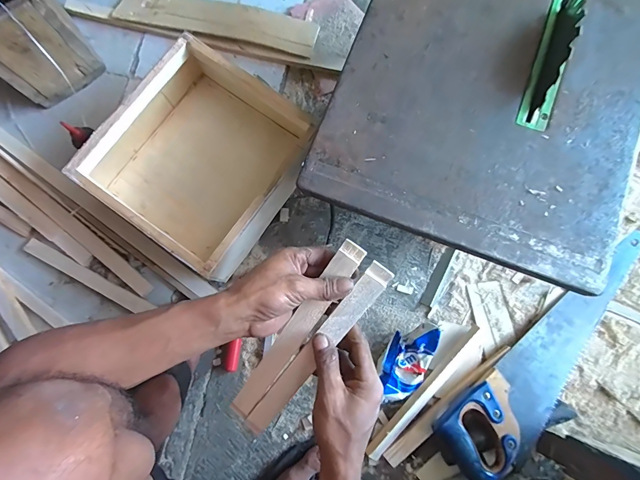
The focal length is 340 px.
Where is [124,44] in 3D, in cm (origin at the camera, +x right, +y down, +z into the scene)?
(-38.0, -37.7, 64.3)

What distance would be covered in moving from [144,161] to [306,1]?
0.453 m

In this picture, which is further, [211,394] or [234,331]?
[211,394]

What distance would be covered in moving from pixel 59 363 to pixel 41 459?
17.0 cm

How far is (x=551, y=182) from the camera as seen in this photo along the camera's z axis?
0.371m

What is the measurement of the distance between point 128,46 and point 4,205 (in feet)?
1.220

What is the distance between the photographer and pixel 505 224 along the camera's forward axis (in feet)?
1.187

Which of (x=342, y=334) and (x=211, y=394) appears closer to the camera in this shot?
(x=342, y=334)

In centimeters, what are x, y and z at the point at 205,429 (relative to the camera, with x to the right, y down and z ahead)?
(-18.9, 31.3, 53.5)

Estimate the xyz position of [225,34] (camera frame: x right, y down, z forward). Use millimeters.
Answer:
(-180, -387, 637)

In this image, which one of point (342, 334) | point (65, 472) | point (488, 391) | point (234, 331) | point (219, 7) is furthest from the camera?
point (219, 7)

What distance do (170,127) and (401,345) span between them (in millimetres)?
540

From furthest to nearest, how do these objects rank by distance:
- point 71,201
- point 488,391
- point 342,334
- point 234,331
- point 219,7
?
point 219,7 > point 71,201 > point 488,391 > point 342,334 > point 234,331

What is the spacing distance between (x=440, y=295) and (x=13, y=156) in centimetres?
78.9

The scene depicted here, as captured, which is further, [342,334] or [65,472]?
[342,334]

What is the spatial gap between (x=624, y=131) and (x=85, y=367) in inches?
23.43

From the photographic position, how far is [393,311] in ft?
1.898

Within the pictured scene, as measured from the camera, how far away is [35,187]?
57.5 centimetres

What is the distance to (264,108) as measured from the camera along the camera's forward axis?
55.2 cm

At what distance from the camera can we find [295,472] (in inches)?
19.62

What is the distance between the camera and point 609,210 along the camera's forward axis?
0.365 meters

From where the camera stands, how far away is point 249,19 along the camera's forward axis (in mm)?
647

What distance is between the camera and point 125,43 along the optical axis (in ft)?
2.109
